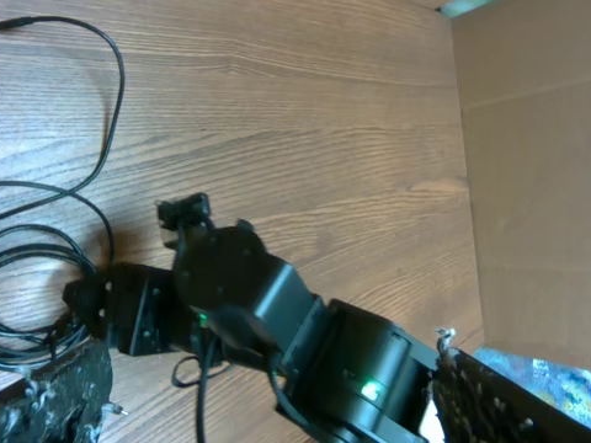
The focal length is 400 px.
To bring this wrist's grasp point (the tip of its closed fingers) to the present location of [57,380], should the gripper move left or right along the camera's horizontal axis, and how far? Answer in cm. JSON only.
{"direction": "left", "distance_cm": 3.8}

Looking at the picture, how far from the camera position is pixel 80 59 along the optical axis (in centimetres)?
40.5

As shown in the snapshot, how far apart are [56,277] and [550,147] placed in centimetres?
92.5

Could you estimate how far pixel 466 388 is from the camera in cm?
8.2

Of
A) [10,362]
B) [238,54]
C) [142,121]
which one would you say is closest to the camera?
[10,362]

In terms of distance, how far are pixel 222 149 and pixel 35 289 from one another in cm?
26.7

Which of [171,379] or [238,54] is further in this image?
[238,54]

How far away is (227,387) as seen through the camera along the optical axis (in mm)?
515

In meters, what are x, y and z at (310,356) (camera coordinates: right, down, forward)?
(0.010, 0.088, 0.262)

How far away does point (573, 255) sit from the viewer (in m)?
0.861

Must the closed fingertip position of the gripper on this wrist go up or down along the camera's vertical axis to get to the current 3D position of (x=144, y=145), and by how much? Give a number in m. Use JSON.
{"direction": "up", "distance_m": 0.120}

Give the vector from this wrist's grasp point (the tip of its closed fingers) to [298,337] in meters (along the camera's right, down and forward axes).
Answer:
(0.007, 0.039, 0.154)

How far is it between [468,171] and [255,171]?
0.641 meters

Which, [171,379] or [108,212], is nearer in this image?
[108,212]

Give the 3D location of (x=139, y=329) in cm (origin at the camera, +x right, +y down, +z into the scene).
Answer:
(-11.5, 8.0, 29.0)

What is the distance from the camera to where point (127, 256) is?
433 mm

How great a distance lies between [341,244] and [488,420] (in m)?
0.598

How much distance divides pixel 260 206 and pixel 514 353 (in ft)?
2.624

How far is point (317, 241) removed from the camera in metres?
0.633

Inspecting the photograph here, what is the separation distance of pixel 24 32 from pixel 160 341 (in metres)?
0.325

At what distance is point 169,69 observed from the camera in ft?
1.548

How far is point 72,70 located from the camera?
399mm

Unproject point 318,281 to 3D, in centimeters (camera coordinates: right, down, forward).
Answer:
(3.5, 9.4, 63.1)

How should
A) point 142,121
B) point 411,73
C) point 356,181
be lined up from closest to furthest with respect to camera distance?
point 142,121, point 356,181, point 411,73

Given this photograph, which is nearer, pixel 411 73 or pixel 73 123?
pixel 73 123

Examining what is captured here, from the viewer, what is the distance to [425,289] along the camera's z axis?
0.845 meters

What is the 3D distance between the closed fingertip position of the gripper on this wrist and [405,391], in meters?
0.186
